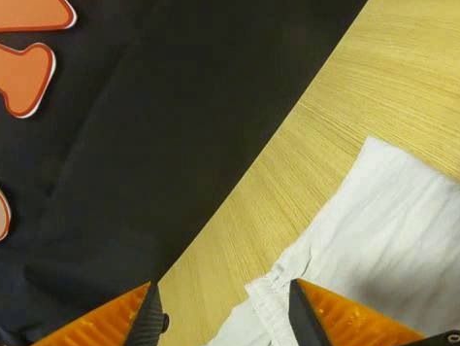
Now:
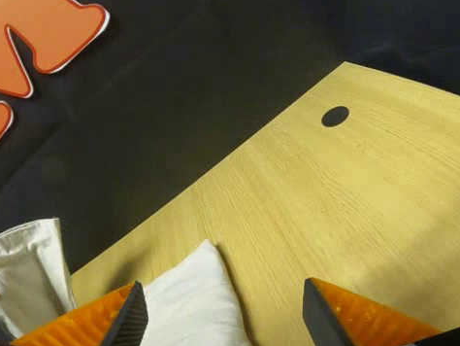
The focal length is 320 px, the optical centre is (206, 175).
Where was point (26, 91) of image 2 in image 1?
[67, 20]
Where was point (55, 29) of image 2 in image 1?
out of view
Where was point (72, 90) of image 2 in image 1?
[128, 3]
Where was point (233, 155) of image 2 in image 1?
[335, 59]
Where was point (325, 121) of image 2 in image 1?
out of view
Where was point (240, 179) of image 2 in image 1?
[362, 74]
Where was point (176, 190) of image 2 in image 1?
[281, 117]
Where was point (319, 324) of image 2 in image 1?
on the gripper
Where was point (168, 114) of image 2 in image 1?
[253, 16]
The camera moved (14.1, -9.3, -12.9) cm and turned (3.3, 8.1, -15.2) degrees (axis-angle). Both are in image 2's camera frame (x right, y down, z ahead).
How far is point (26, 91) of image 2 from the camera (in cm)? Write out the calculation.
Match in image 1: (67, 20)
Lens distortion: too large to triangulate
Estimated depth ≈ 46.5 cm
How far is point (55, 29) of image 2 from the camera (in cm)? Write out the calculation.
Match in image 1: out of view, so can't triangulate
Estimated depth ≈ 40.8 cm
